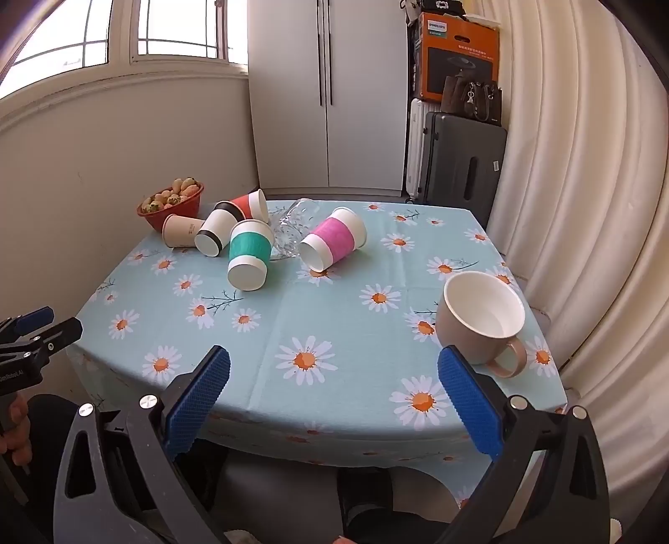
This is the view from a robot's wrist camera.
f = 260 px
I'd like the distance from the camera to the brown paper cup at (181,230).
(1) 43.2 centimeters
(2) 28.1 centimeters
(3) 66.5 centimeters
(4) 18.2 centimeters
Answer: (1) 43.2 centimeters
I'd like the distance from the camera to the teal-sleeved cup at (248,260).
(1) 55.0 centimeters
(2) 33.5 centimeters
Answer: (2) 33.5 centimeters
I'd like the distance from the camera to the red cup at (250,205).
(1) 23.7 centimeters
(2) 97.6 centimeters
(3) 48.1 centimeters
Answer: (3) 48.1 centimeters
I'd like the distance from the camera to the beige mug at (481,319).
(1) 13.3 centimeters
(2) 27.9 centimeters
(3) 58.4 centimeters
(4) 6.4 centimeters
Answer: (2) 27.9 centimeters
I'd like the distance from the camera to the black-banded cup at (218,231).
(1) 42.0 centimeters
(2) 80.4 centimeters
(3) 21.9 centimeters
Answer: (1) 42.0 centimeters
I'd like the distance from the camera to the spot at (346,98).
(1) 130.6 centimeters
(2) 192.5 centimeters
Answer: (1) 130.6 centimeters
